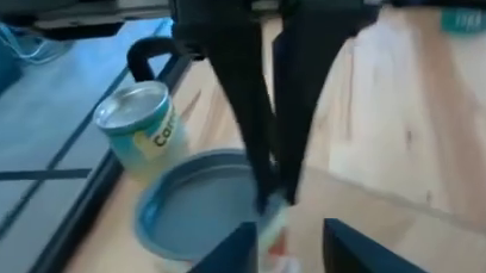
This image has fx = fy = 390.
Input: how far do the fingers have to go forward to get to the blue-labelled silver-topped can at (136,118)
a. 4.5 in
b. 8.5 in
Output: b. 8.5 in
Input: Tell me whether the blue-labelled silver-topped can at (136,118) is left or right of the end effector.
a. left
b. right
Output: a. left
